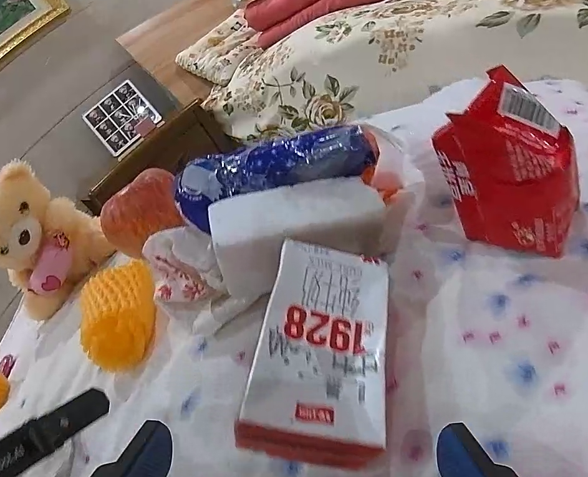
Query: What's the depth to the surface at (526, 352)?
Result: 12.0 centimeters
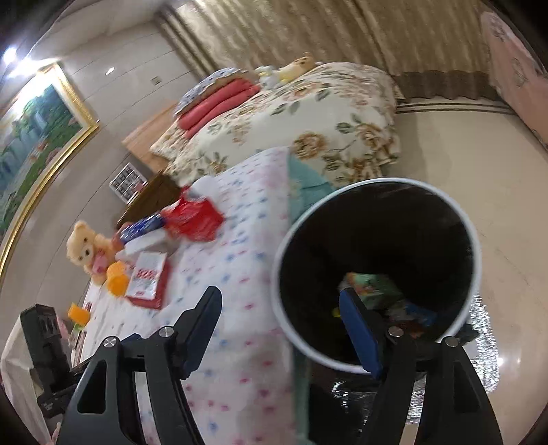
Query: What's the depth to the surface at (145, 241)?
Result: 28.7 centimeters
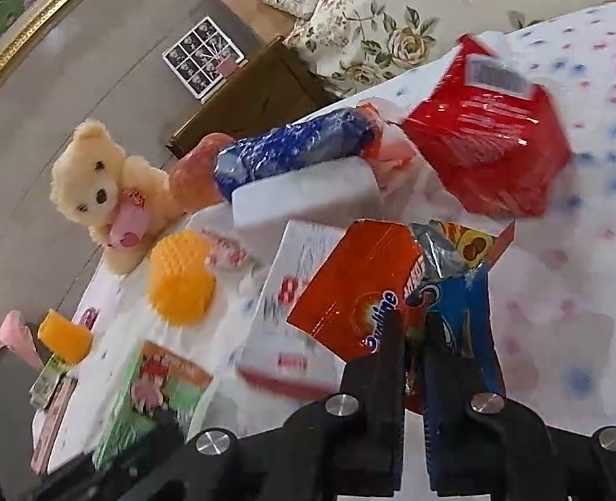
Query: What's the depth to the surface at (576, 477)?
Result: 5.6 centimeters
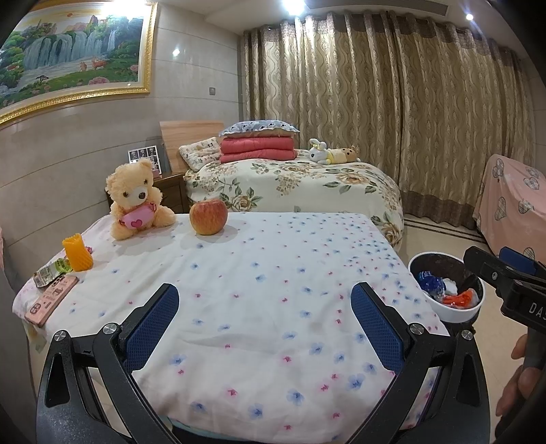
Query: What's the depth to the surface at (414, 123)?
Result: 143.4 centimeters
